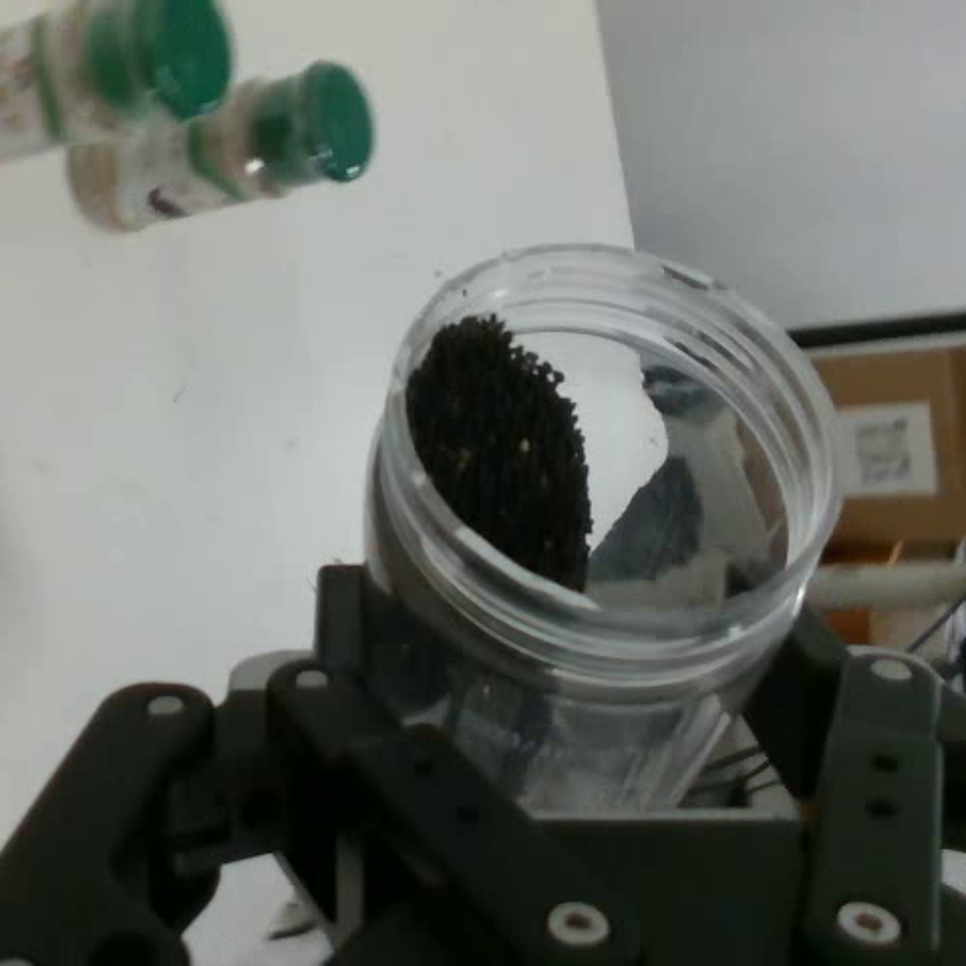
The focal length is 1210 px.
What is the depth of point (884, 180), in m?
1.063
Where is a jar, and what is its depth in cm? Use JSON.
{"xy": [290, 131], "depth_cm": 36.8}
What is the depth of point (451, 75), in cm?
63.2
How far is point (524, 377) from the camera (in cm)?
18.5
